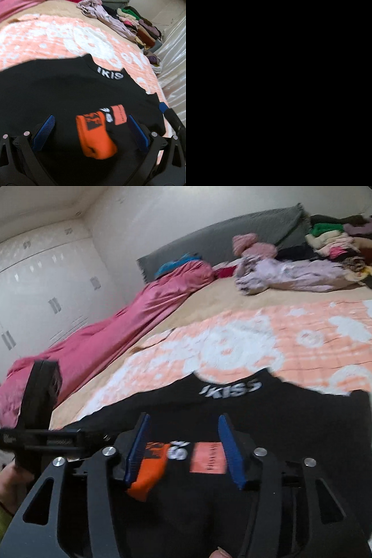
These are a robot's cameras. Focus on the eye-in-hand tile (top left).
delta depth the surface at (x=44, y=22) vs the surface at (x=123, y=141)?
Options: 0.05 m | 0.08 m
Answer: 0.08 m
So how far away from us is the orange cuff at pixel (x=95, y=137) in this picture?
Options: 0.13 m | 0.08 m | 0.03 m | 0.05 m
Answer: 0.13 m
Give me the depth of the surface at (x=119, y=37).
Options: 0.53 m | 0.85 m
Answer: 0.53 m
depth from camera for the surface at (x=79, y=37)
Options: 0.28 m | 0.17 m
Answer: 0.28 m
hey which is further back, the surface at (x=142, y=49) or the surface at (x=52, y=51)
Options: the surface at (x=142, y=49) | the surface at (x=52, y=51)
Answer: the surface at (x=142, y=49)
